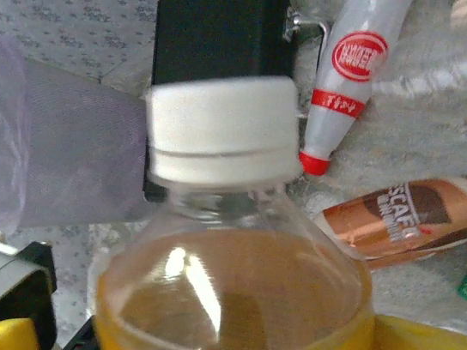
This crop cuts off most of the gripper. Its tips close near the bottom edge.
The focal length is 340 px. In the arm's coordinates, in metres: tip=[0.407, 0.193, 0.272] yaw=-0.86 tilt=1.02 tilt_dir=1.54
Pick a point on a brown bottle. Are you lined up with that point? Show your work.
Brown bottle: at (399, 223)
Going straight down, the gripper lands at: (454, 284)
Error right in the image ≈ -0.012 m
Error up in the image ≈ 0.044 m
Image right, in the arm's axes = (cos(yaw), sin(yaw)) = (cos(-0.86), sin(-0.86)) = (0.652, -0.758)
Image up, in the arm's axes = (-sin(yaw), cos(yaw)) = (0.758, 0.652)
Move = error right * image right + error up * image up = -0.012 * (0.652, -0.758) + 0.044 * (0.758, 0.652) = (0.026, 0.038) m
Goal = tip + move = (0.407, 0.193) + (0.026, 0.038) = (0.433, 0.231) m
Length of the move = sqrt(0.026^2 + 0.038^2) = 0.046 m
Lined up (within 0.02 m)? 0.046 >= 0.02, so no
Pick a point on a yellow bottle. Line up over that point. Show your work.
Yellow bottle: at (236, 300)
Going straight down, the gripper lands at: (454, 284)
Error right in the image ≈ 0.023 m (as if seen from straight overhead; perspective puts the point's pixel left of the landing spot)
Error up in the image ≈ 0.011 m (as if seen from straight overhead; perspective puts the point's pixel below the landing spot)
Image right, in the arm's axes = (cos(yaw), sin(yaw)) = (cos(-0.86), sin(-0.86)) = (0.652, -0.758)
Image up, in the arm's axes = (-sin(yaw), cos(yaw)) = (0.758, 0.652)
Move = error right * image right + error up * image up = 0.023 * (0.652, -0.758) + 0.011 * (0.758, 0.652) = (0.023, -0.010) m
Goal = tip + move = (0.407, 0.193) + (0.023, -0.010) = (0.430, 0.183) m
Length of the move = sqrt(0.023^2 + (-0.010)^2) = 0.025 m
Already lined up (within 0.02 m)? 0.025 >= 0.02, so no
